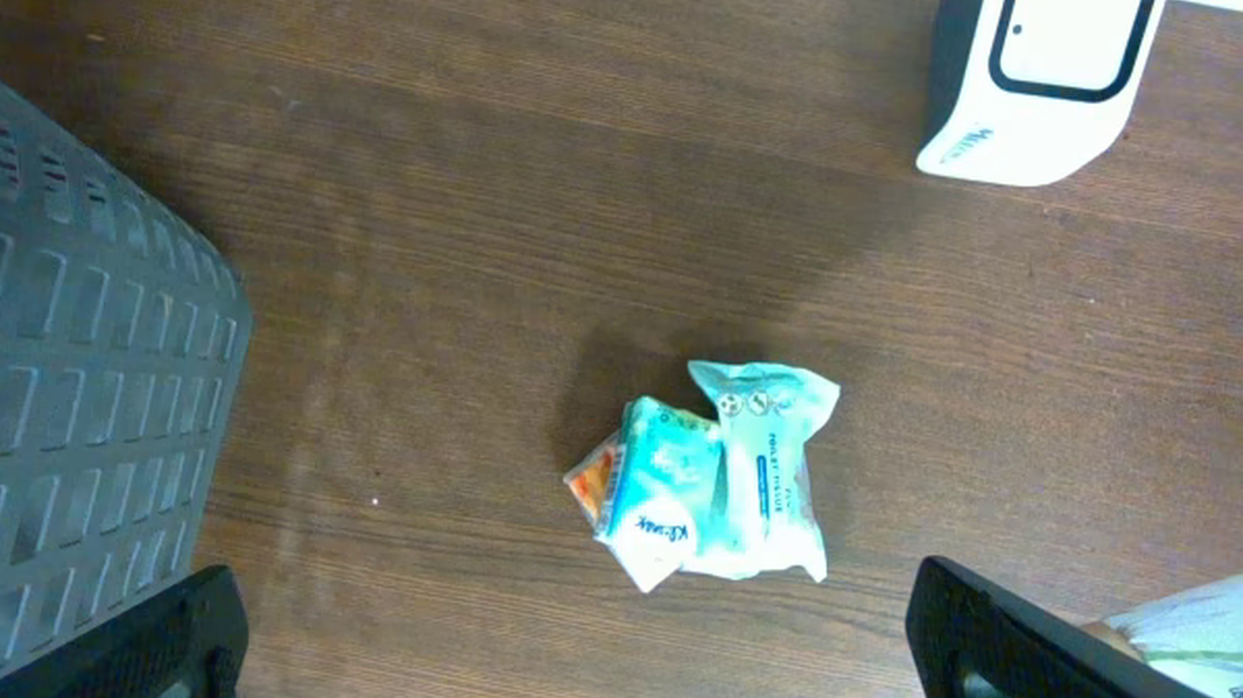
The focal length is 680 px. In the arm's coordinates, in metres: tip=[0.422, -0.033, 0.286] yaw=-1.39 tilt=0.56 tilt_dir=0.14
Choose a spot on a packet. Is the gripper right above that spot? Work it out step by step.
Packet: pixel (775, 400)
Spot straight below the gripper: (566, 476)
Error right in the image ≈ 0.108 m
Error up in the image ≈ 0.041 m
Image right, in the arm's axes = (cos(yaw), sin(yaw)) = (cos(-1.39), sin(-1.39)) = (0.180, -0.984)
Image up, in the arm's axes = (-sin(yaw), cos(yaw)) = (0.984, 0.180)
Move = error right × image right + error up × image up = 0.108 × (0.180, -0.984) + 0.041 × (0.984, 0.180) = (0.060, -0.099) m
Target = tip + move = (0.422, -0.033) + (0.060, -0.099) = (0.482, -0.132) m
Length of the move = √(0.060² + (-0.099)²) = 0.116 m
Lined up (within 0.02 m)? 0.116 ≥ 0.02, so no
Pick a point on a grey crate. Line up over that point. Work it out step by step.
Grey crate: pixel (85, 320)
Spot straight below the gripper: (566, 476)
Error right in the image ≈ -0.167 m
Error up in the image ≈ 0.060 m
Image right, in the arm's axes = (cos(yaw), sin(yaw)) = (cos(-1.39), sin(-1.39)) = (0.180, -0.984)
Image up, in the arm's axes = (-sin(yaw), cos(yaw)) = (0.984, 0.180)
Move = error right × image right + error up × image up = -0.167 × (0.180, -0.984) + 0.060 × (0.984, 0.180) = (0.029, 0.175) m
Target = tip + move = (0.422, -0.033) + (0.029, 0.175) = (0.451, 0.142) m
Length of the move = √(0.029² + 0.175²) = 0.177 m
Already lined up (within 0.02 m)? 0.177 ≥ 0.02, so no
